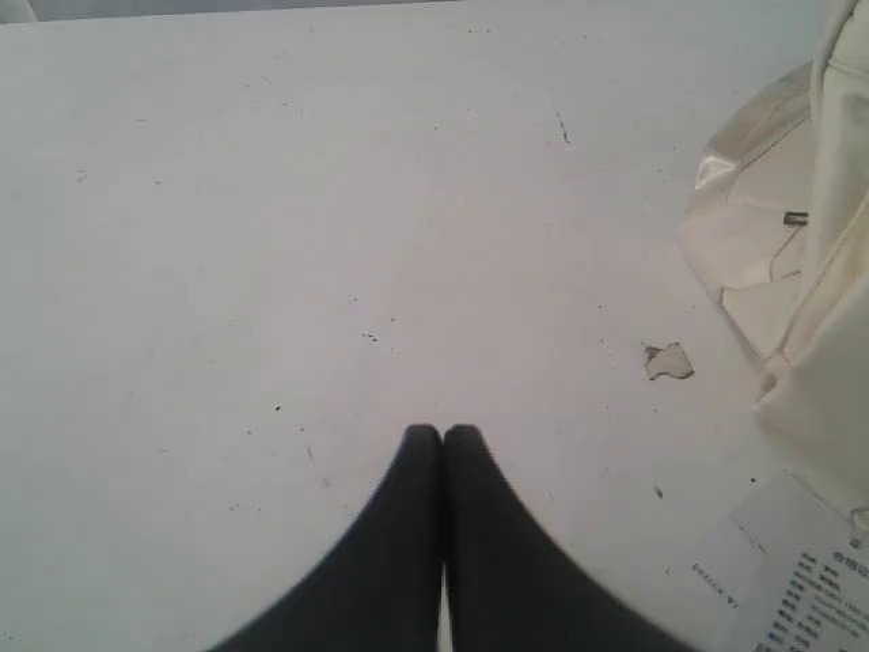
Operator: how far from the small chip located at (666, 359) are the gripper tips right now
(A) 8 inches (B) 4 inches (C) 2 inches
Robot: A
Operator: Could you tell me the side and height adjustment to line the gripper up with the printed label located at (801, 577)?
(A) right: 5 inches, then down: 4 inches (B) right: 5 inches, then up: 4 inches (C) left: 5 inches, then down: 4 inches (D) left: 5 inches, then up: 4 inches
Robot: A
Operator: Determine if the end effector, advanced 6.6 inches along its pointing direction, would still be short of the printed label located at (801, 577).
(A) No (B) Yes
Robot: A
